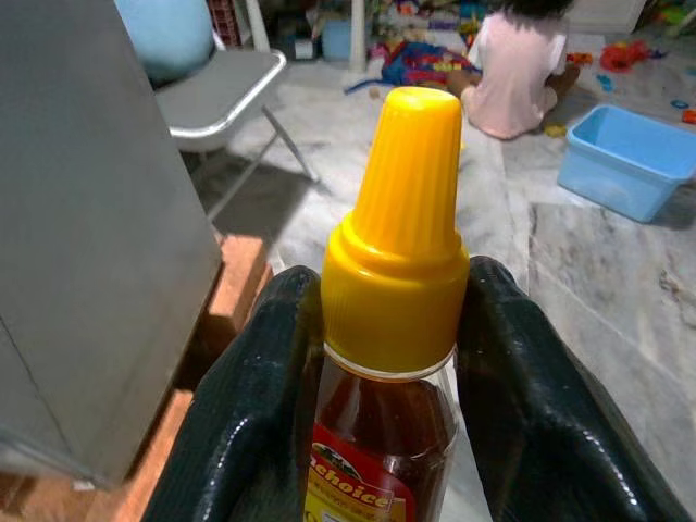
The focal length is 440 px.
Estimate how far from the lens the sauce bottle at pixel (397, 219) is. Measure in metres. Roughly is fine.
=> approximately 0.07 metres
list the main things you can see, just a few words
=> bottle, gripper, folding chair, blue tub, child, scattered toys
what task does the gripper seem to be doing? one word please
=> grasping
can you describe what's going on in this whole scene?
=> a black two-fingered gripper is around a bottle of dark reddish-brown sauce with a yellow pointed cap. behind it is a marble-looking floor with a folding chair, a blue tub and scattered colourful things. a child in a pink top sits on the floor facing away.
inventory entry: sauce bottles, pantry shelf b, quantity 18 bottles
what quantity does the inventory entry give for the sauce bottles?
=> the entry lists 18 bottles.
